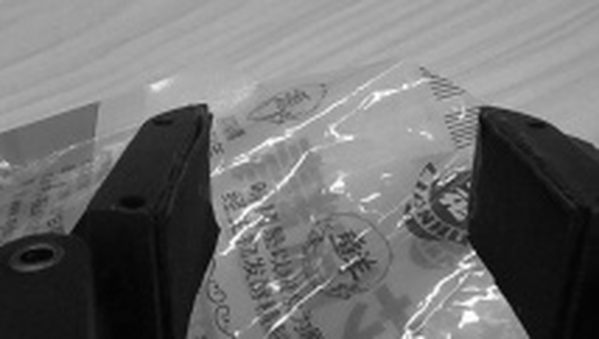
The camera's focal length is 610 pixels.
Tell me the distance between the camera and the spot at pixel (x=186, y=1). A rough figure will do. Depth: 0.23 m.
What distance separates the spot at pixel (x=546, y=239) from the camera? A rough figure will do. The depth is 0.08 m.
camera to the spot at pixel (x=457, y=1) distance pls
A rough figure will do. Roughly 0.23 m.
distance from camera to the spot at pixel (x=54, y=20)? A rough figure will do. Around 0.22 m.
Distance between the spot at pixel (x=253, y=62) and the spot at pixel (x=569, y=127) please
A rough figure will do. My estimate is 0.11 m.
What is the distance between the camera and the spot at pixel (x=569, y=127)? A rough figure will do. I'd say 0.19 m.
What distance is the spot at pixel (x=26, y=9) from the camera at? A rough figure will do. It's roughly 0.22 m from the lens.
